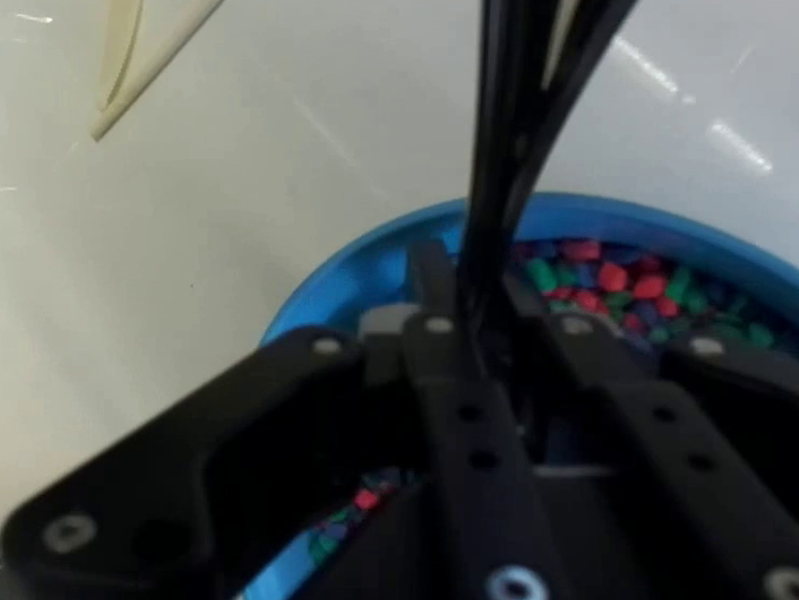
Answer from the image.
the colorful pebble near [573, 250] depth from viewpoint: 180 mm
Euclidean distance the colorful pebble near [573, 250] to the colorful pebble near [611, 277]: 10 mm
